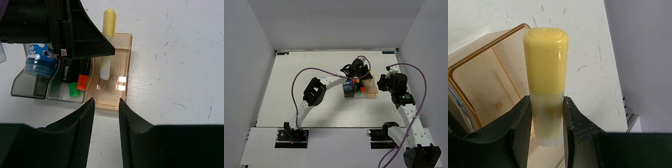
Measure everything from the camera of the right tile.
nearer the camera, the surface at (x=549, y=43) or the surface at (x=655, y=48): surface at (x=549, y=43)
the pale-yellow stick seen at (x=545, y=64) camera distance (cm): 11.1
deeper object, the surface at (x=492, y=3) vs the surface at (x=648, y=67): surface at (x=648, y=67)
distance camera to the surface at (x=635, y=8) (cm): 40.2
